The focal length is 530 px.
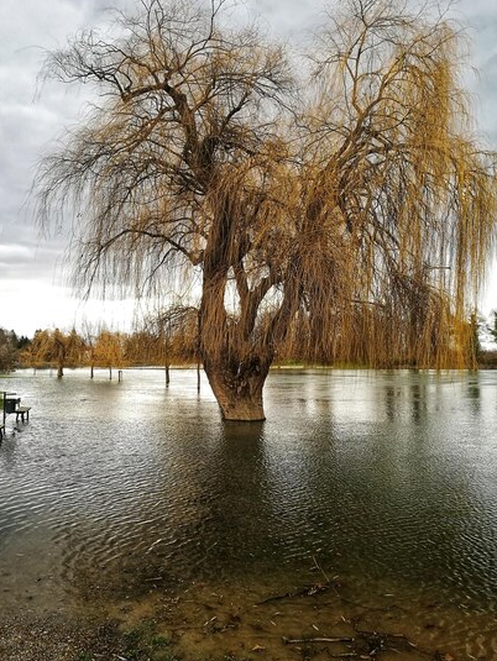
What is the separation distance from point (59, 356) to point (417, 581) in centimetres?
5490

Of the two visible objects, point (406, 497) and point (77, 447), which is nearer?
point (406, 497)

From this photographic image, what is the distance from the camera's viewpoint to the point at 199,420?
1569cm

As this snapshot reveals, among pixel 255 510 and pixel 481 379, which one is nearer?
pixel 255 510

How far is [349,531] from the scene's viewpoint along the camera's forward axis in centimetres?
591

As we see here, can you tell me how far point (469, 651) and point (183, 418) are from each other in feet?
44.5

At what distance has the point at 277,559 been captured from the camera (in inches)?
200

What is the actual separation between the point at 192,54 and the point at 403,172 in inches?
222

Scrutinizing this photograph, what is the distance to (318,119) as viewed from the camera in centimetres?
1082

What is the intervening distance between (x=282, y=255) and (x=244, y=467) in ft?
12.9

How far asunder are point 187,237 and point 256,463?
559 cm

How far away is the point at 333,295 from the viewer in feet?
30.7

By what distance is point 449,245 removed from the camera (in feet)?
28.7

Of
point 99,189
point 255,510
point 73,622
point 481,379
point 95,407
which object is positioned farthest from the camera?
point 481,379

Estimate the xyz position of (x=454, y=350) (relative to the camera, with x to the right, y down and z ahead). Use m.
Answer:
(3.45, 0.33, 8.93)

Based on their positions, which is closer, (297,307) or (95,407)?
(297,307)

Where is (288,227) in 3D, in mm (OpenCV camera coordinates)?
(762, -1952, 10001)

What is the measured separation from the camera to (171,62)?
11.5m

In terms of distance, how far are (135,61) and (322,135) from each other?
4.33 m

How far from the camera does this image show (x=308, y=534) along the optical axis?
5.81 meters

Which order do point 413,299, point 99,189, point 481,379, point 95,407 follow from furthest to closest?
point 481,379 → point 95,407 → point 99,189 → point 413,299

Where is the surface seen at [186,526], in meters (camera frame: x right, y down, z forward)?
(-0.71, 2.24, 6.04)

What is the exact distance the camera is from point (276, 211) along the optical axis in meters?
9.96
